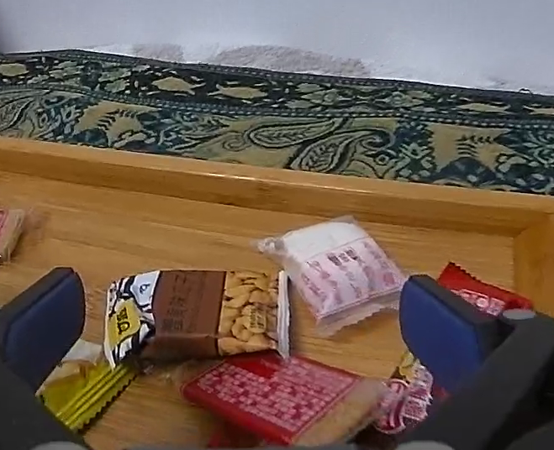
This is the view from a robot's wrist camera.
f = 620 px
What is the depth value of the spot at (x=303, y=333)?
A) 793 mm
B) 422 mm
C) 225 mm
C)
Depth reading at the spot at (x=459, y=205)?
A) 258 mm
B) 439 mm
A)
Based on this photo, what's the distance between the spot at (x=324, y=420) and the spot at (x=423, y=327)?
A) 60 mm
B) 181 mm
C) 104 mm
A)
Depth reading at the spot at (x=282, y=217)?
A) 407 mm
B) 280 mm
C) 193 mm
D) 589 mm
B)
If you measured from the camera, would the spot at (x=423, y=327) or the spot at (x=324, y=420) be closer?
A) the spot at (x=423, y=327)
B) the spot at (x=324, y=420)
A)
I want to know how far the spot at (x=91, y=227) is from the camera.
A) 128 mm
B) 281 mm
B)
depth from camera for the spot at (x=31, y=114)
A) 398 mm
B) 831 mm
A)
